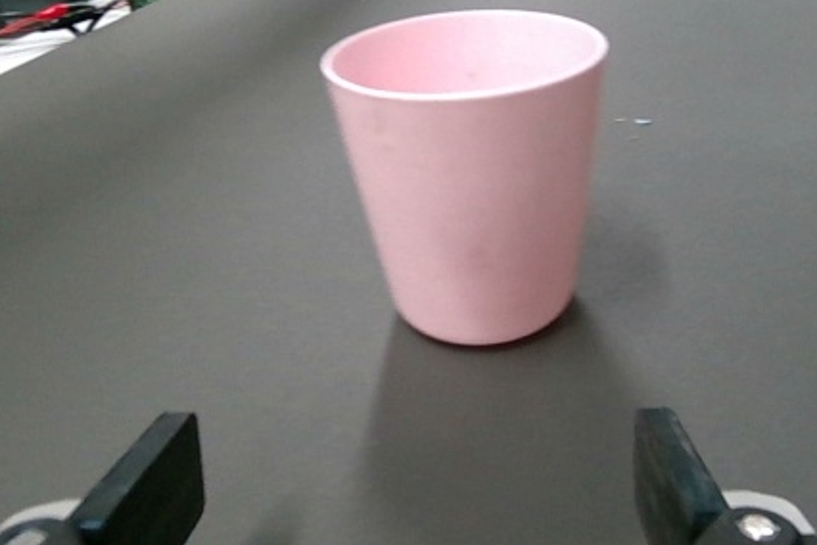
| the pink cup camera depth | 7 inches. |
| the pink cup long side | 4 inches. |
